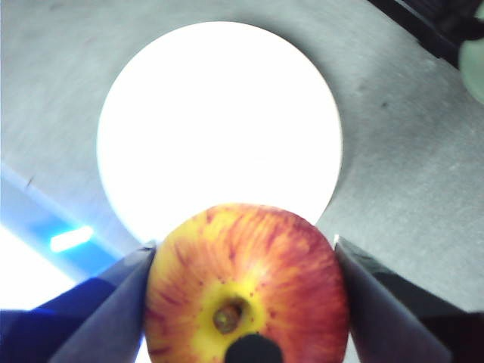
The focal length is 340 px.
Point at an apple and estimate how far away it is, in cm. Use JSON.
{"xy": [246, 291], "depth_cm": 9.0}
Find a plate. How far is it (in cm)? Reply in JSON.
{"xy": [220, 125], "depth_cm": 30.1}
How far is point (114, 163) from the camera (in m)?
0.29
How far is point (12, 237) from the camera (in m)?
0.33
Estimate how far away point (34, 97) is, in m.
0.31
